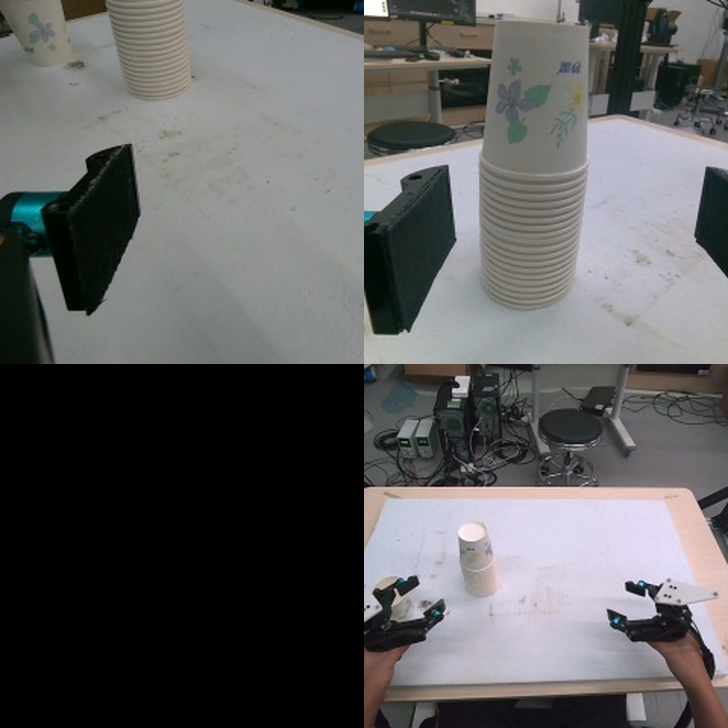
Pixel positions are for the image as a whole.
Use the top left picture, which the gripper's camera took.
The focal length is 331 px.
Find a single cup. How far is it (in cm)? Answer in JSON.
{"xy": [43, 30], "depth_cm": 38.8}
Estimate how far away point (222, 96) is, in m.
0.348
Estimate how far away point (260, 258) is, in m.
0.201
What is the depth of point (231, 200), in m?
0.236
